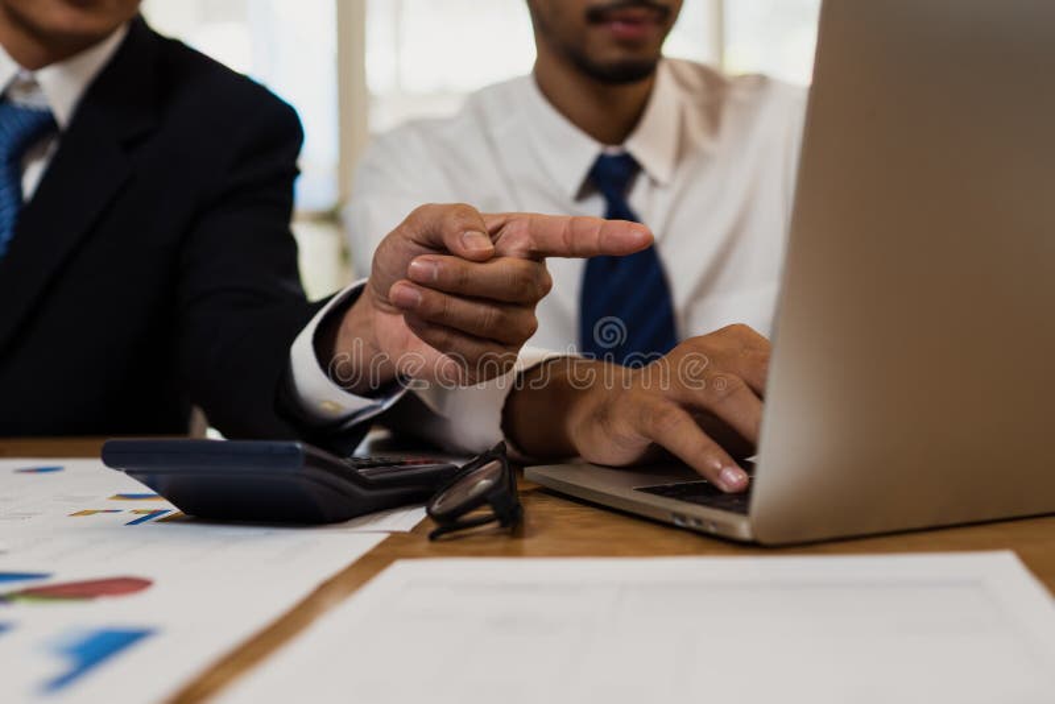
camera range gap the white dress shirt at column 547, row 170 over the laptop keyboard at column 702, row 496: 0.723 m
camera range gap the dark suit sleeve at column 245, row 278 over pixel column 342, row 489: 0.494 m
camera range gap pixel column 654, row 205 over pixel column 1010, row 222: 0.779 m
camera range gap pixel column 261, row 187 over the eyeglasses at column 478, row 496: 0.638 m
Distance (the white dress shirt at column 547, row 170, the laptop keyboard at column 702, row 496): 0.767 m
direct distance the dark suit sleeve at column 245, row 278–the black calculator at column 274, row 480: 0.545 m
the black calculator at column 274, row 480 depth estimate: 0.724 m
